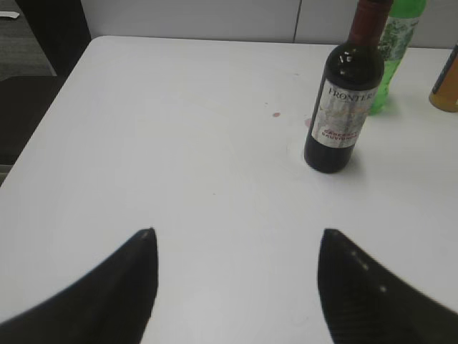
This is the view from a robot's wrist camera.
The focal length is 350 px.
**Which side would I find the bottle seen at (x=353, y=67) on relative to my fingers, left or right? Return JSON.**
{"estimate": "right"}

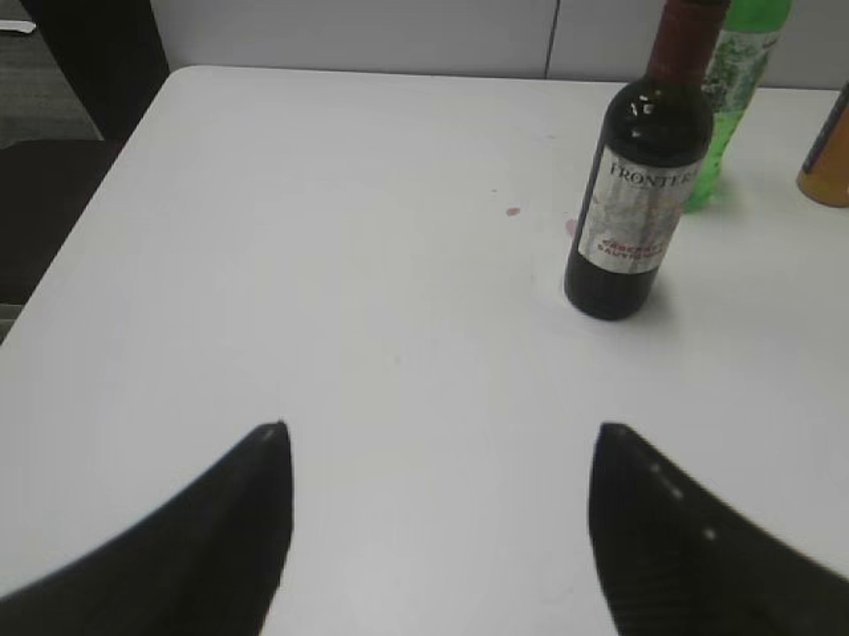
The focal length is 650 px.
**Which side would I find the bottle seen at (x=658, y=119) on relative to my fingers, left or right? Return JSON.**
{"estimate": "right"}

